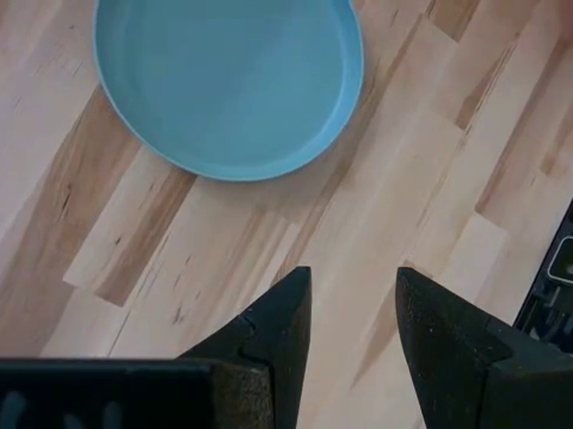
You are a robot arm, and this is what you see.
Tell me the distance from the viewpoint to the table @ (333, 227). Depth: 0.315 m.
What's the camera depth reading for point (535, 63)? Point (535, 63) sits about 0.343 m away.
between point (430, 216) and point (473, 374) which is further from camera Point (430, 216), I'd say.
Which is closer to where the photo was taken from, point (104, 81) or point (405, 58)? The nearer one is point (104, 81).
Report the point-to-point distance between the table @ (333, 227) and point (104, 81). Straight line: 0.192 m.
